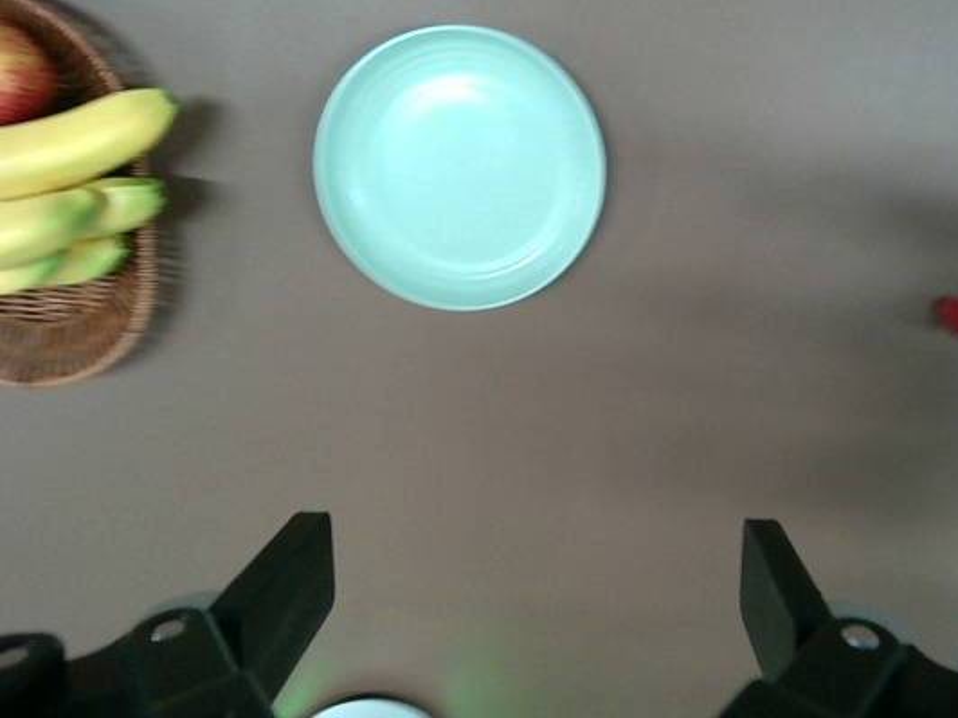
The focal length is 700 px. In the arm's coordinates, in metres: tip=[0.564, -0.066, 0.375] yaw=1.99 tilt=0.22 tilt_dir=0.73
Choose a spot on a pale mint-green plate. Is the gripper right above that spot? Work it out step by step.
Pale mint-green plate: pixel (458, 168)
Spot straight below the gripper: (533, 233)
Gap right in the image ≈ -0.053 m
Gap up in the image ≈ 0.049 m
Image right, in the arm's axes = (cos(yaw), sin(yaw)) = (cos(1.99), sin(1.99)) = (-0.407, 0.913)
Image up, in the arm's axes = (-sin(yaw), cos(yaw)) = (-0.913, -0.407)
Move = gap right * image right + gap up * image up = -0.053 * (-0.407, 0.913) + 0.049 * (-0.913, -0.407) = (-0.023, -0.068) m
New position = tip + move = (0.564, -0.066) + (-0.023, -0.068) = (0.541, -0.134) m
Distance to move = sqrt((-0.023)^2 + (-0.068)^2) = 0.072 m
Lined up (within 0.02 m)? 0.072 >= 0.02, so no
